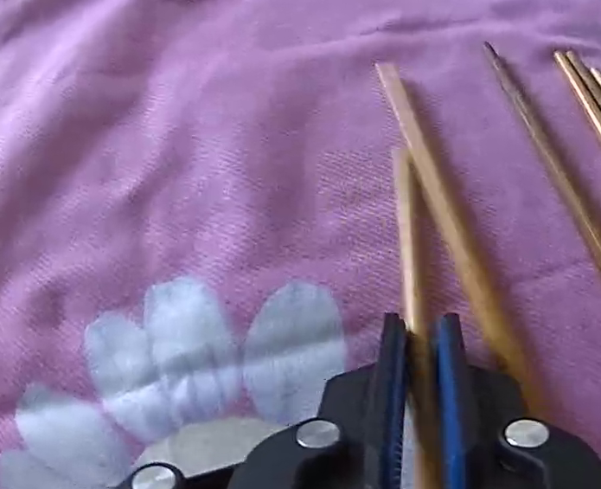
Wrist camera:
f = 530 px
<question>What's the range from the camera to point (313, 56) (inches)?</question>
<answer>approx. 7.5in</answer>
<question>For this image, is the camera closer to point (87, 476) or not, when compared with point (85, 335)?</question>
<answer>yes</answer>
<question>Depth of point (28, 183) from the viewer (inches)?</question>
<answer>approx. 6.7in</answer>
<question>Depth estimate for point (585, 189), please. Use inches.</question>
<answer>approx. 5.8in</answer>
